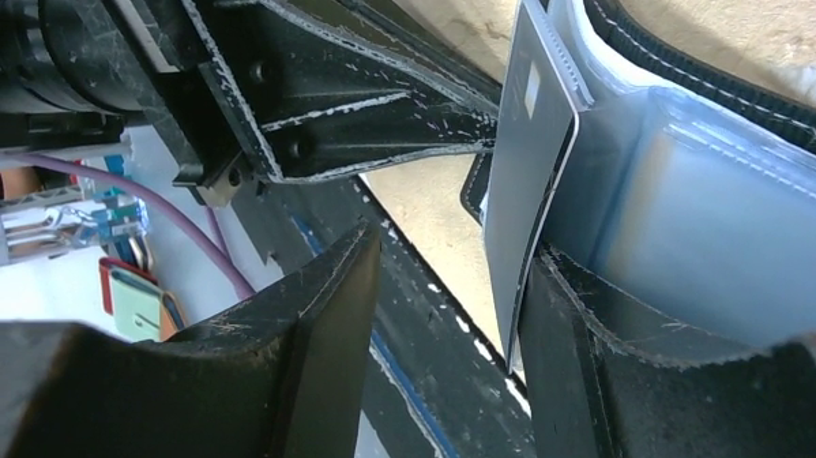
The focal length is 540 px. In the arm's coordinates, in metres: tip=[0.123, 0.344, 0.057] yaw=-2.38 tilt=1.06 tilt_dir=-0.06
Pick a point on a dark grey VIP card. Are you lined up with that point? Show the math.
Dark grey VIP card: pixel (546, 96)
Spot straight below the gripper: (498, 219)
Gap right in the image ≈ 0.030 m
Gap up in the image ≈ 0.038 m
Image right, in the arm's axes = (cos(yaw), sin(yaw)) = (cos(-2.38), sin(-2.38)) = (-0.724, -0.690)
Image up, in the arm's axes = (-sin(yaw), cos(yaw)) = (0.690, -0.724)
Move = gap right × image right + gap up × image up = 0.030 × (-0.724, -0.690) + 0.038 × (0.690, -0.724) = (0.004, -0.048) m
Goal = tip + move = (0.123, 0.344) + (0.004, -0.048) = (0.127, 0.296) m
Length of the move = √(0.004² + (-0.048)²) = 0.048 m
Lined up (within 0.02 m)? 0.048 ≥ 0.02, so no
